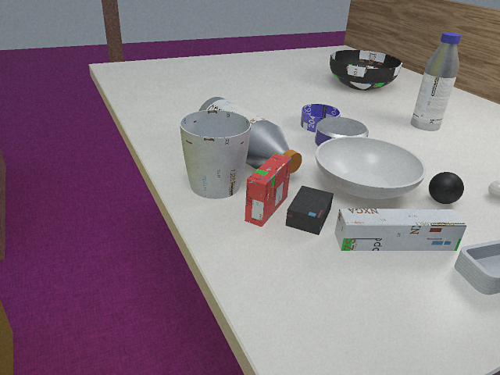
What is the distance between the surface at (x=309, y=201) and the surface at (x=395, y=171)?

approx. 17.5 centimetres

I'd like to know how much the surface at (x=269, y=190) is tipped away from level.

approx. 90°

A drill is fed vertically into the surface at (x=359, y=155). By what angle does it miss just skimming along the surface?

approx. 47°

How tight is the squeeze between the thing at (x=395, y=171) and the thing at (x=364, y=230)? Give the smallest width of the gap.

approx. 3.7 centimetres

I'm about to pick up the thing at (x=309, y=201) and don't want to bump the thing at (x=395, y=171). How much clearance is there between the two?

approx. 1.6 centimetres

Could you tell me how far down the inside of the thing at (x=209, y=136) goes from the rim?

approx. 8.8 centimetres

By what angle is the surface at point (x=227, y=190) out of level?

approx. 80°

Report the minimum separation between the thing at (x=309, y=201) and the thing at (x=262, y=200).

approx. 1.8 centimetres

